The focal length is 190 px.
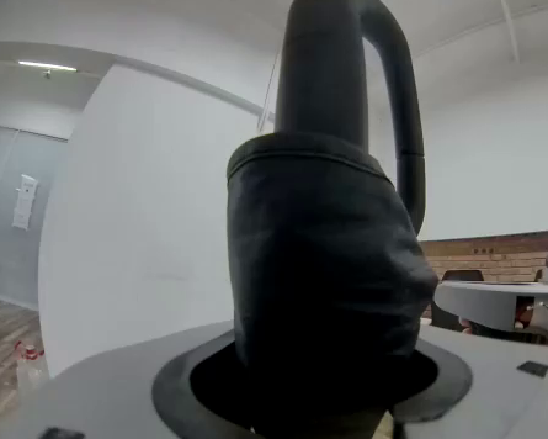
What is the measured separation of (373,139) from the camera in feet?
6.384

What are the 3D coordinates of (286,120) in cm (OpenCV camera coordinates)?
(0.4, -4.2, 7.4)

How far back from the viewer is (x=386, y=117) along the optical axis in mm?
1993

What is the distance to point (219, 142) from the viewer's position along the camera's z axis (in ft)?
3.835

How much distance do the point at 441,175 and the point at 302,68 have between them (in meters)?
2.023

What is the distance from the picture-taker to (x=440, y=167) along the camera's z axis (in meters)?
1.321

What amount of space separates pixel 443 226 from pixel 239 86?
2.058m

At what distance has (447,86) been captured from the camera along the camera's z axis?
128.8cm

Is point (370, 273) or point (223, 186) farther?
point (223, 186)

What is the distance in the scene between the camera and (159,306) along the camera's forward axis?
87.4 centimetres

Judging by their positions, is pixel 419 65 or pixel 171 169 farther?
pixel 419 65

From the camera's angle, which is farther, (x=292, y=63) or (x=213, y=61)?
(x=213, y=61)

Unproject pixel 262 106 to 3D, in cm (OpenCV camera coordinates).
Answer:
(-11.0, -84.8, 130.1)

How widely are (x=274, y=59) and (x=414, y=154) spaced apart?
6.489ft

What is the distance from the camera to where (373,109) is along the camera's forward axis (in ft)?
6.659

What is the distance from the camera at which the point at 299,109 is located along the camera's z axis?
2.73 inches

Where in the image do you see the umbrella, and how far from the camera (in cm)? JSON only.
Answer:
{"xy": [320, 315], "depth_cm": 5.4}

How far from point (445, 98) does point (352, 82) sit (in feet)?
8.505
